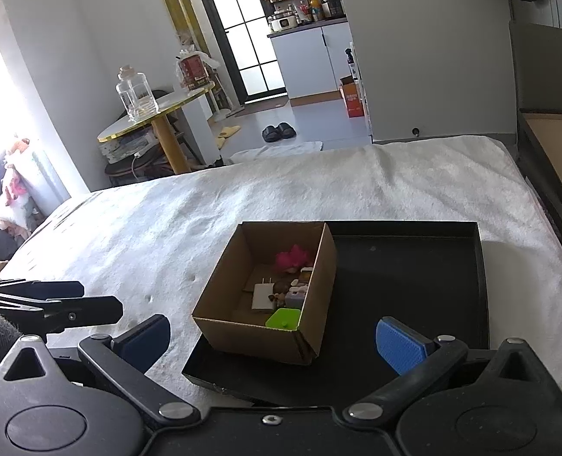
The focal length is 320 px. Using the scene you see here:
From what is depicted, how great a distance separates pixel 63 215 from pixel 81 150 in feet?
1.966

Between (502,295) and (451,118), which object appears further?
(451,118)

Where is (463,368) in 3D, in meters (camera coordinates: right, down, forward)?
(0.051, 0.038, 0.072)

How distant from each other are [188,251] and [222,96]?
121.50 inches

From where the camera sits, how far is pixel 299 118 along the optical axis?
2.604 meters

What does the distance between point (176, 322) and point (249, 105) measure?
327.8cm

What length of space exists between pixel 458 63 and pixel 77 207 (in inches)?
77.68

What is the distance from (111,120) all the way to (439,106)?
196.1 cm

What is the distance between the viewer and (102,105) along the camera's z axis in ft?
5.591

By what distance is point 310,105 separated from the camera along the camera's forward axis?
110.03 inches

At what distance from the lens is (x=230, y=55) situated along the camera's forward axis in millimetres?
3138

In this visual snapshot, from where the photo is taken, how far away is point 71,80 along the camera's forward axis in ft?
4.825

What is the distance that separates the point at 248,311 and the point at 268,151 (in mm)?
1785

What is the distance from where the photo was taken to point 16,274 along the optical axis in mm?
899

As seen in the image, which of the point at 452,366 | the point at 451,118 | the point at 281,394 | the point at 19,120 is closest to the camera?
the point at 452,366

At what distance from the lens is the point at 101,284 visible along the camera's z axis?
0.688m

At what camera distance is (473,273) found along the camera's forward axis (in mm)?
426

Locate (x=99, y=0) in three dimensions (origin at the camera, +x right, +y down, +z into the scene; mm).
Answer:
(-1165, -1507, 1442)

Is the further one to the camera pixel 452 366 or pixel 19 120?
pixel 19 120

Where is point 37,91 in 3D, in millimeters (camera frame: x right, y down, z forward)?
(-1337, -773, 1275)

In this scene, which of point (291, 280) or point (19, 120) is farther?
point (19, 120)

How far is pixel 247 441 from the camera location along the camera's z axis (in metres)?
0.048

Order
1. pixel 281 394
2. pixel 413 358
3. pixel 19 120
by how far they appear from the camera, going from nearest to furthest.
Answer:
pixel 413 358 < pixel 281 394 < pixel 19 120
